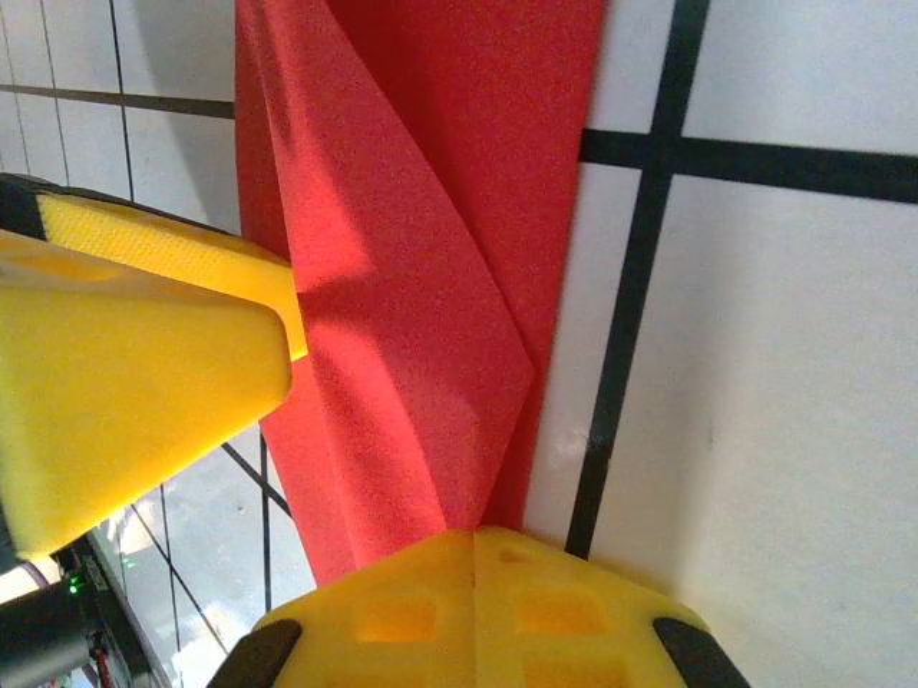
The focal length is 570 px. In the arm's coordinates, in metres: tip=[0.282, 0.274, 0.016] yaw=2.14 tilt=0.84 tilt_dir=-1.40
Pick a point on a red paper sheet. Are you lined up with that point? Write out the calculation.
Red paper sheet: at (416, 215)
Spot straight below the gripper: (491, 547)
Gap right in the image ≈ -0.010 m
Gap up in the image ≈ 0.055 m
Image right, in the arm's axes = (cos(yaw), sin(yaw)) = (cos(2.14), sin(2.14)) = (-0.539, 0.842)
Image up, in the arm's axes = (-sin(yaw), cos(yaw)) = (-0.842, -0.539)
Move = gap right * image right + gap up * image up = -0.010 * (-0.539, 0.842) + 0.055 * (-0.842, -0.539) = (-0.041, -0.038) m
New position = tip + move = (0.282, 0.274) + (-0.041, -0.038) = (0.241, 0.236) m
Distance to move = sqrt((-0.041)^2 + (-0.038)^2) = 0.056 m
Lined up (within 0.02 m)? 0.056 >= 0.02, so no
